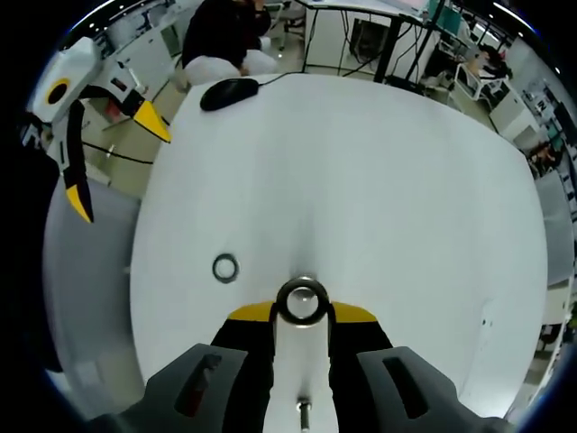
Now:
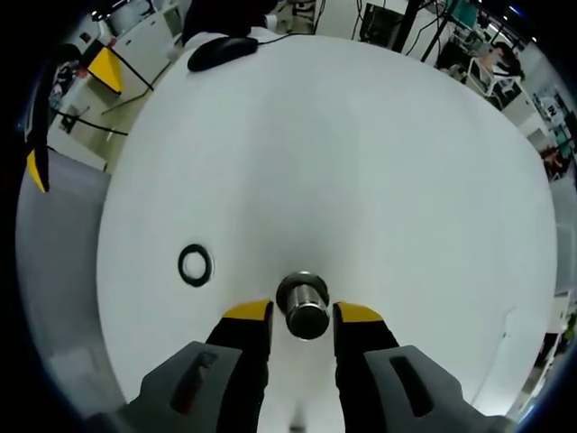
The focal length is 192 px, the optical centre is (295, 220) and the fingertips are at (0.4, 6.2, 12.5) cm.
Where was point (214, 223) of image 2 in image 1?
[234, 236]
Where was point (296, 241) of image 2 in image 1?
[300, 251]
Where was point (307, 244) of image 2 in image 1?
[310, 252]
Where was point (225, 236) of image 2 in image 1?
[244, 246]
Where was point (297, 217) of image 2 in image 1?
[299, 234]
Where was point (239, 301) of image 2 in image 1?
[248, 302]
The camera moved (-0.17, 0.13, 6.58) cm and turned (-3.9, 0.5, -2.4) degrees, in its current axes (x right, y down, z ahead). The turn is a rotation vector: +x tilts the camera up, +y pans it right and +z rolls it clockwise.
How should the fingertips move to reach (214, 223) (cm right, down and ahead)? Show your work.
Same point in image 1: (234, 236)
Lens distortion: too large to triangulate
Estimated depth ≈ 14.6 cm
Right of the camera ≈ -6.7 cm
Down from the camera ≈ 0.2 cm
From the fingertips = (right, down, depth) - fingertips = (-6.7, 0.2, 14.6) - (0.4, 6.2, 12.5) = (-7.1, -6.0, 2.1) cm
Would closing now pinch that exact spot? no
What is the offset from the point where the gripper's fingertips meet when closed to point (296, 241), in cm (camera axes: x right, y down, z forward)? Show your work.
Same point in image 1: (300, 251)
Lens distortion: small
Corrected for the turn = (300, 251) rotated by (3.9, -0.5, 2.4) degrees = (297, 238)
Disparity in y = 238 - 241 = -3 px, too small to triangulate
Estimated depth ≈ 14.4 cm
Right of the camera = (x - centre x) · depth / focal length = (296 - 295) · 14.4 / 192 = 0.1 cm
Down from the camera = (y - centre y) · depth / focal length = (241 - 220) · 14.4 / 192 = 1.6 cm
From the fingertips = (right, down, depth) - fingertips = (0.1, 1.6, 14.4) - (0.4, 6.2, 12.5) = (-0.3, -4.6, 1.9) cm
Would closing now pinch that exact spot? no
